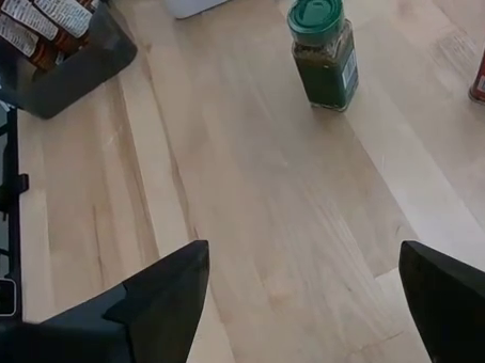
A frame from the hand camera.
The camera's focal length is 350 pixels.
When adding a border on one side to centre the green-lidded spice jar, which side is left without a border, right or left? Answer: Left
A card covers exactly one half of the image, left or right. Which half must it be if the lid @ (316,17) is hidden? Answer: Right
